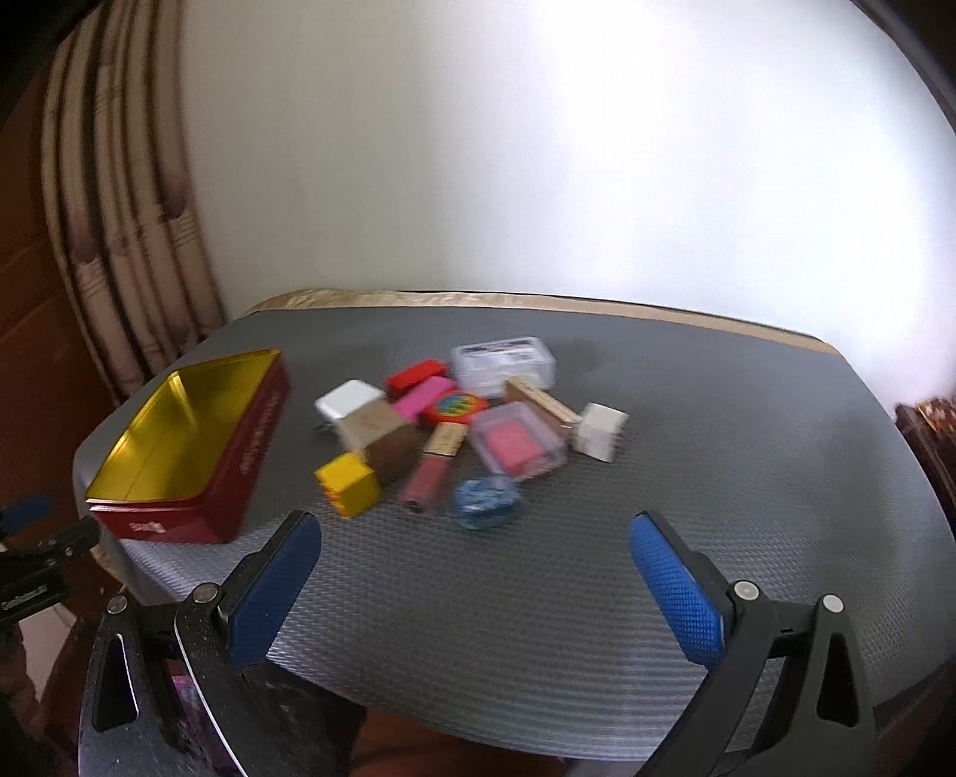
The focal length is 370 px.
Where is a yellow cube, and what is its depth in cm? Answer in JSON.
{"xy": [349, 483], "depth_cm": 22.8}
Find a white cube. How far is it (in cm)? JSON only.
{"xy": [600, 430], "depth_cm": 25.8}
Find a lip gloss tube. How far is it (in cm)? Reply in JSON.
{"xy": [427, 475], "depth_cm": 24.8}
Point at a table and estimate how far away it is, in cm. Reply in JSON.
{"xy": [717, 478], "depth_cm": 23.1}
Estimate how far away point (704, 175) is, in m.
0.381
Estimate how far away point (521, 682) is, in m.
0.144
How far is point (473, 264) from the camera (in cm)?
58.6
